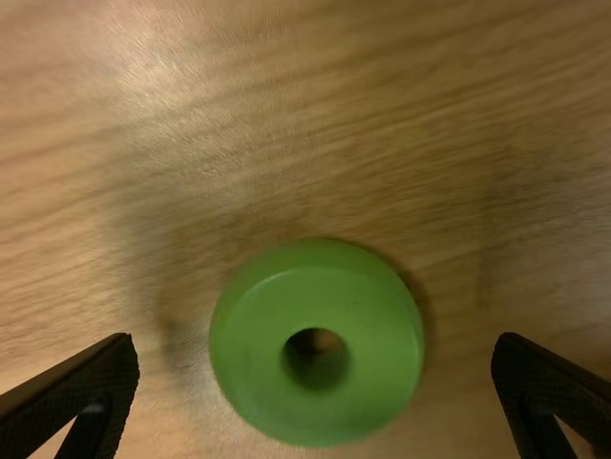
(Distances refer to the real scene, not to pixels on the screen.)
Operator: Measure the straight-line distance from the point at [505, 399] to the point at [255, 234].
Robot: about 2.7 inches
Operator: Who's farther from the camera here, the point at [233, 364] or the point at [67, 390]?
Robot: the point at [233, 364]
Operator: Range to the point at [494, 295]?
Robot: about 4.0 inches
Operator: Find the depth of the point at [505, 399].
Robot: about 3.0 inches
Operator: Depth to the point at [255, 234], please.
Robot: about 3.9 inches
